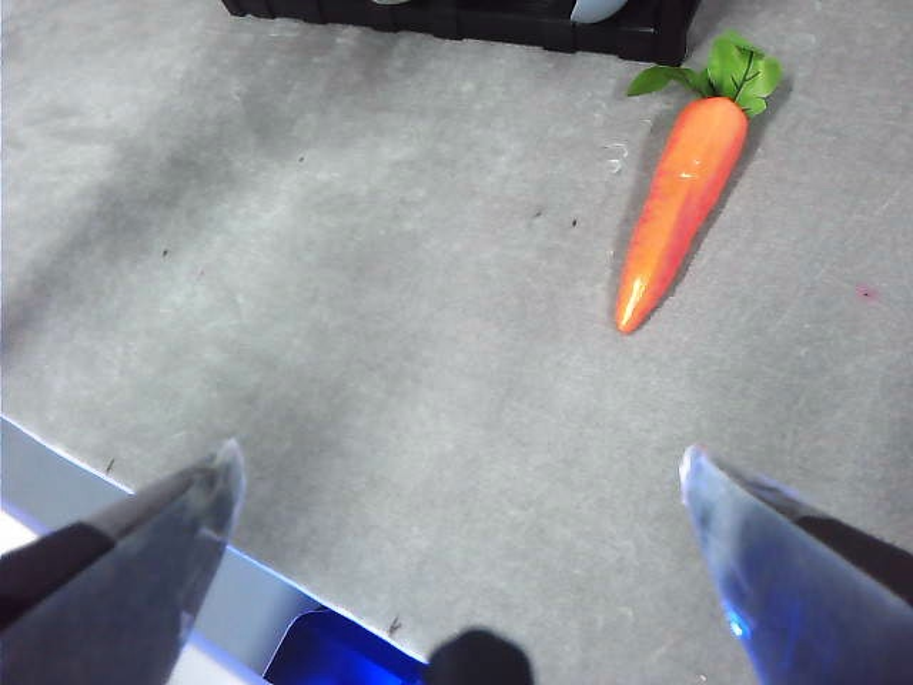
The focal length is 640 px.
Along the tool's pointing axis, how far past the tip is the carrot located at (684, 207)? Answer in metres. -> 0.231 m
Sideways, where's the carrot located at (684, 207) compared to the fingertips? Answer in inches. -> right: 4.6 in
